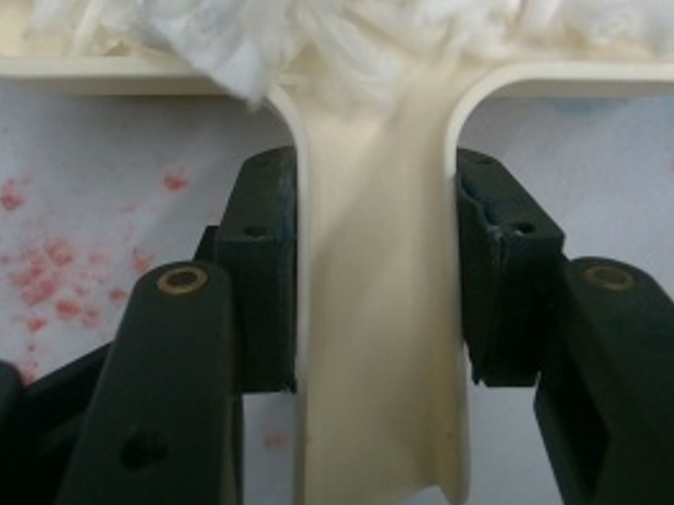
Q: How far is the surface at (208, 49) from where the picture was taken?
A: 7.8 cm
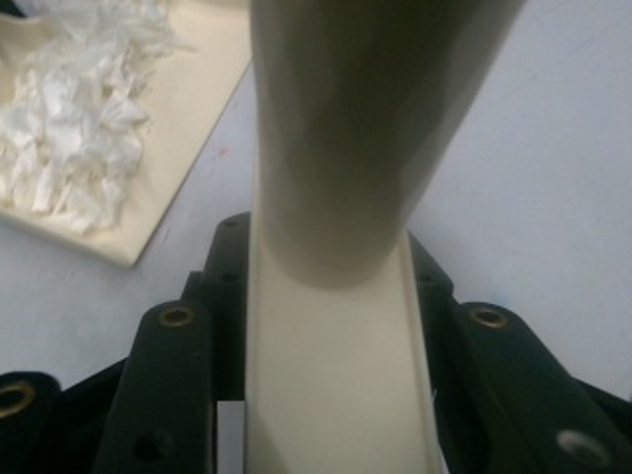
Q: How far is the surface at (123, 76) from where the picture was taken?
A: 21.3 cm
